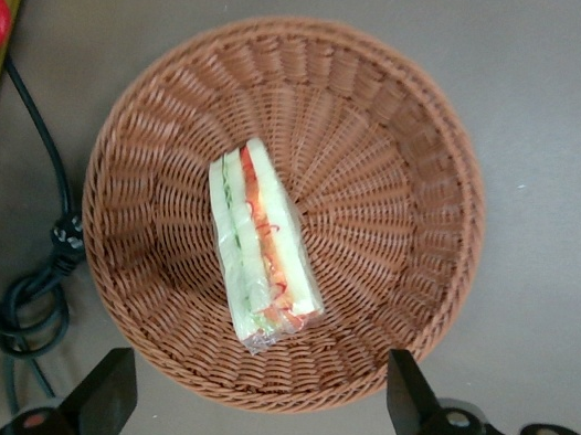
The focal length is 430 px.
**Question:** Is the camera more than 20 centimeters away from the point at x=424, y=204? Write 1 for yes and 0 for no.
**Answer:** 1

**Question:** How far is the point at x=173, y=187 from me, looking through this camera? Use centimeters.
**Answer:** 35.4 centimeters

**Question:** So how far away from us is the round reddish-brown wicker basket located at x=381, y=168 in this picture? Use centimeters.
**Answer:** 34.6 centimeters

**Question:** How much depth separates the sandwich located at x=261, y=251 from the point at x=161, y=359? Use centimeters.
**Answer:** 5.9 centimeters

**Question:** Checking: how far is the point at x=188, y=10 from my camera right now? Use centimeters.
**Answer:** 35.1 centimeters

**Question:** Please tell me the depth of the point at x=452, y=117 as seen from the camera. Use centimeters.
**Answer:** 29.6 centimeters

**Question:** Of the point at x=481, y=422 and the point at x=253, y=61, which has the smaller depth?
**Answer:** the point at x=481, y=422

